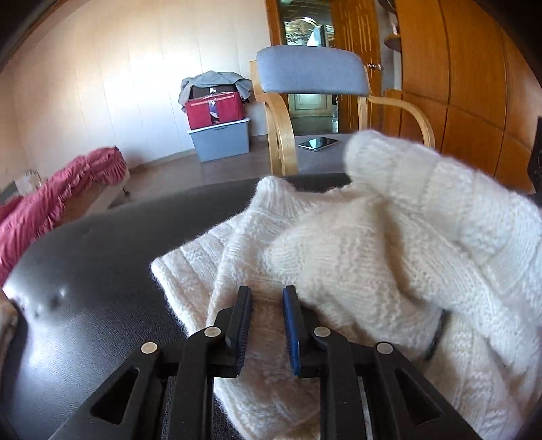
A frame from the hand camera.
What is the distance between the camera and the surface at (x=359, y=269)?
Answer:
8.7cm.
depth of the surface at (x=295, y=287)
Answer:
11.4cm.
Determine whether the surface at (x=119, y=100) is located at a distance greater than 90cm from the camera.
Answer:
Yep.
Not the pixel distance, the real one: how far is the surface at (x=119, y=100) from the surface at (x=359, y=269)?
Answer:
267.5cm.
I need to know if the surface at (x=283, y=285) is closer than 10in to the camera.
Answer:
Yep.
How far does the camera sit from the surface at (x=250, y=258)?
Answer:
13.6cm.
